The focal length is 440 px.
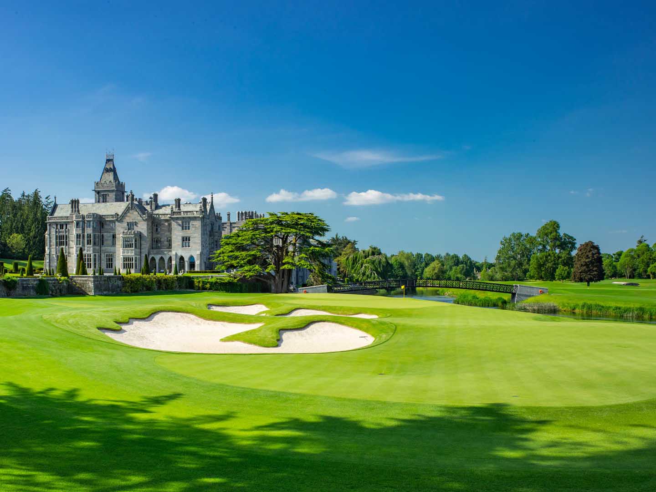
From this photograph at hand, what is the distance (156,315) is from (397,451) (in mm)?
20810

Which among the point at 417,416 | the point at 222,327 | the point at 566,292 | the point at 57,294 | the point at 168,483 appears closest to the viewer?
the point at 168,483

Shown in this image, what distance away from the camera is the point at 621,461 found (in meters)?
6.65

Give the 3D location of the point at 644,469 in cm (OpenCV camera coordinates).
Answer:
(443, 313, 620)

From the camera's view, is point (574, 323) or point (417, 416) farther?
point (574, 323)

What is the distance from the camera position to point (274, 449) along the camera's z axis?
698 cm

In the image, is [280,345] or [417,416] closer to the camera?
[417,416]

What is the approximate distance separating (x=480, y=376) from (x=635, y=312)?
142 feet

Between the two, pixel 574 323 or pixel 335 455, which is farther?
pixel 574 323

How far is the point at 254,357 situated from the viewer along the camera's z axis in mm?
16922

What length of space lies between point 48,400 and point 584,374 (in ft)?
45.6

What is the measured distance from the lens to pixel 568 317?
45344 mm

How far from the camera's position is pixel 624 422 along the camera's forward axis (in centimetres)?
879

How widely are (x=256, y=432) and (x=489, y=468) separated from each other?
3934 millimetres

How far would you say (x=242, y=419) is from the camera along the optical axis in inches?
344

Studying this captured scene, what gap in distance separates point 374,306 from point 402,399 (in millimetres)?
24488

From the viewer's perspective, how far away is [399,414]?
943 cm

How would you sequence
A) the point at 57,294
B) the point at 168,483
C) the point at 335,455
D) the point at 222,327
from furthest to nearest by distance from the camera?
1. the point at 57,294
2. the point at 222,327
3. the point at 335,455
4. the point at 168,483

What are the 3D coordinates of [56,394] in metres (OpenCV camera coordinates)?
(-6.11, 3.35, 10.00)

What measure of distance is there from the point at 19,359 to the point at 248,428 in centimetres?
883

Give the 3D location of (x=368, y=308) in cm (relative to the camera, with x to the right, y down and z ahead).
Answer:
(292, 445, 3177)

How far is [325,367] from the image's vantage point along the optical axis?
15062 millimetres

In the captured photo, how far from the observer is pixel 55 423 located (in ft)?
25.7
